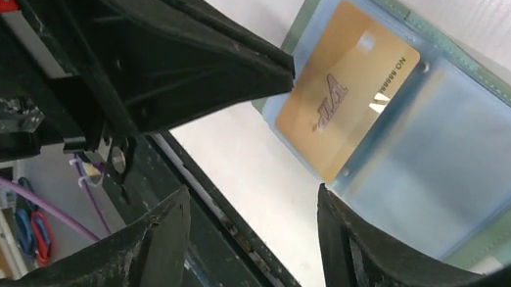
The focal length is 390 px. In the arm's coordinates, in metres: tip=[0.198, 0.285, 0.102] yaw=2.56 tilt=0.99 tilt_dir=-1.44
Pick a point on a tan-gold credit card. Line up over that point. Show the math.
Tan-gold credit card: at (358, 65)
Where the gripper would land: (365, 163)
Offset right in the picture: about -0.002 m
Offset up in the picture: about 0.052 m
Picture right, in the arm's axes = (cos(yaw), sin(yaw)) = (cos(2.56), sin(2.56)) = (-0.836, 0.549)
Picture up, in the arm's axes = (-sin(yaw), cos(yaw)) = (-0.549, -0.836)
Move = offset right * picture right + offset up * picture up = -0.002 * (-0.836, 0.549) + 0.052 * (-0.549, -0.836) = (-0.027, -0.045) m
Goal = tip + move = (0.198, 0.285) + (-0.027, -0.045) = (0.171, 0.240) m
Distance to move = sqrt((-0.027)^2 + (-0.045)^2) = 0.052 m
Already lined up (within 0.02 m)? 0.052 >= 0.02, so no
